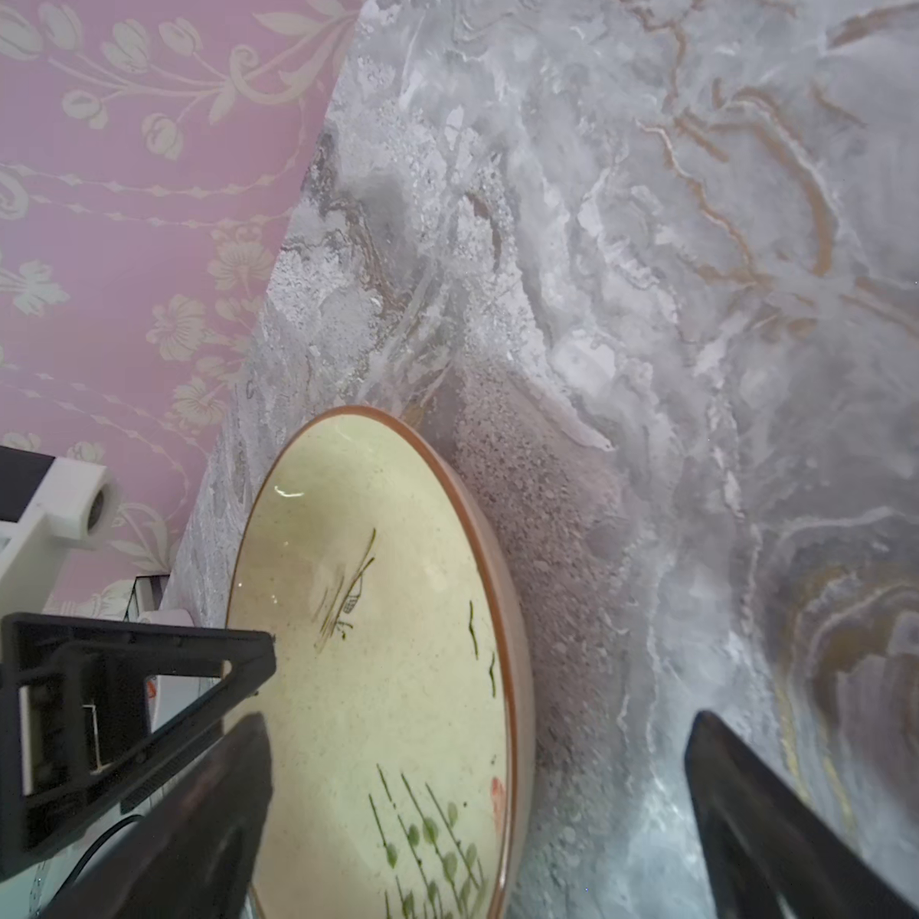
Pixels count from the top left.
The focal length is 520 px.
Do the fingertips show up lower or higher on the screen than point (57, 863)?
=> Higher
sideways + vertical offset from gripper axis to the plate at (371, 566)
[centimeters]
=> 4.2 cm to the left, 4.4 cm down
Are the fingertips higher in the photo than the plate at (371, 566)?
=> No
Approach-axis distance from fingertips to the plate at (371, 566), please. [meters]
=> Around 0.105 m
